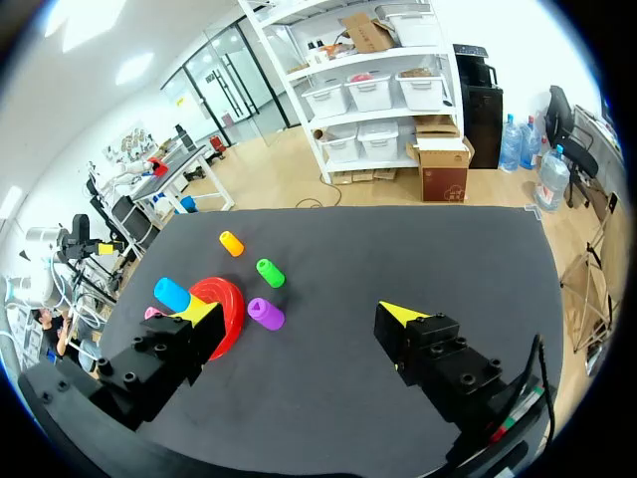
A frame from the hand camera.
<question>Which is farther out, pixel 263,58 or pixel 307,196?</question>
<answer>I'd go with pixel 263,58.</answer>
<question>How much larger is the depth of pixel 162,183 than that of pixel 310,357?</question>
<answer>Pixel 162,183 sits 123 centimetres further back.</answer>
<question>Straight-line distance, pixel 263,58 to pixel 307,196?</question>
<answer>Close to 344 centimetres.</answer>
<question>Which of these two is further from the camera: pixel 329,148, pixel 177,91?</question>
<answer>I'd go with pixel 177,91.</answer>
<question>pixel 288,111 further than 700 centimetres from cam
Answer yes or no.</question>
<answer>no</answer>
